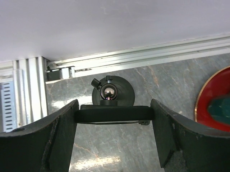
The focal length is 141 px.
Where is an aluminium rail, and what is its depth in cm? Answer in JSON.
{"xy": [143, 57], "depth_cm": 43.0}
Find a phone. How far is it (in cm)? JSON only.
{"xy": [114, 114], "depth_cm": 13.1}
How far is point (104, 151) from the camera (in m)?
0.389
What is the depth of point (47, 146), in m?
0.085
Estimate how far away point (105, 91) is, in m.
0.254
